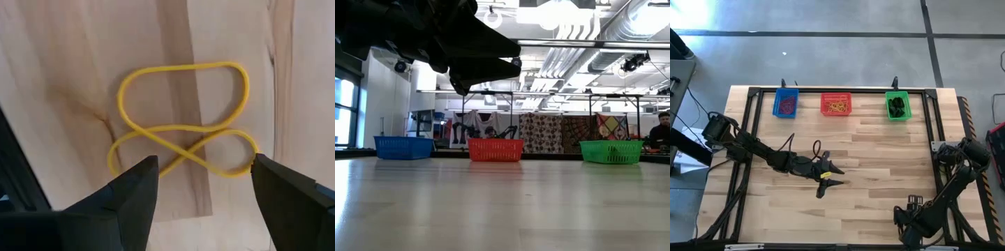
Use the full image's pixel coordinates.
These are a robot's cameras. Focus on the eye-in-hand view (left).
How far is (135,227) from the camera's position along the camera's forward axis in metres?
0.07

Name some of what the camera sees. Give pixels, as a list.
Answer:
- yellow rubber band [182, 119]

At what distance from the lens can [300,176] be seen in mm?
76

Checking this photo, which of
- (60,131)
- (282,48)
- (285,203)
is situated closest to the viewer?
(285,203)

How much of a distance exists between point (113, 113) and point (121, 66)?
23 mm

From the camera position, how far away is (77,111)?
4.41 inches

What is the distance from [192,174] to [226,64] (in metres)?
0.06

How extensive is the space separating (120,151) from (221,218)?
74 millimetres

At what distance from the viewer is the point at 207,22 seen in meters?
0.09

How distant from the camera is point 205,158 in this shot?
4.67 inches

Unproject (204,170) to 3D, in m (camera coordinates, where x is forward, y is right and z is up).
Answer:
(0.122, 0.020, -0.024)

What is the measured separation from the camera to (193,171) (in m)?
0.12

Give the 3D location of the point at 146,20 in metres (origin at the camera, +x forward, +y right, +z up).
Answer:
(0.093, -0.008, 0.043)

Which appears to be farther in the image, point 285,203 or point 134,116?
point 134,116

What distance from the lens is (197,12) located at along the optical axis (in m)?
0.09

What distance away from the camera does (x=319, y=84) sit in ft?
0.32

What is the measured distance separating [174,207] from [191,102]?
0.07 meters

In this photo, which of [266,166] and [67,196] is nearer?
[266,166]
